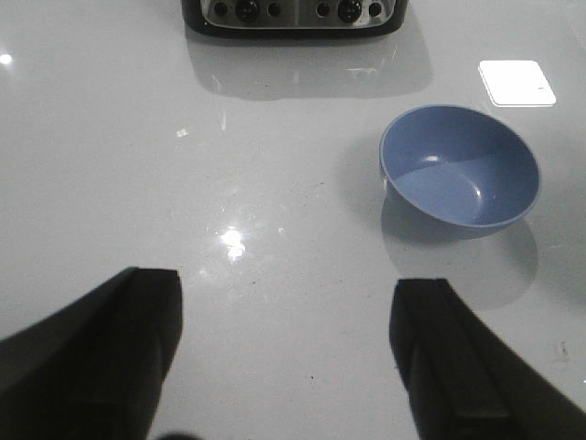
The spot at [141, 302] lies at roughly 3.9 inches from the camera.
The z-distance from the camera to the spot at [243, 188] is 16.9 inches.
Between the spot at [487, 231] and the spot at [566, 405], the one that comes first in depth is the spot at [566, 405].
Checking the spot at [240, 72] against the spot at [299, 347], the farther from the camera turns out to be the spot at [240, 72].
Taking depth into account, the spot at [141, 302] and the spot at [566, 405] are 3.2 inches apart.
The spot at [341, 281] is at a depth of 15.1 inches.
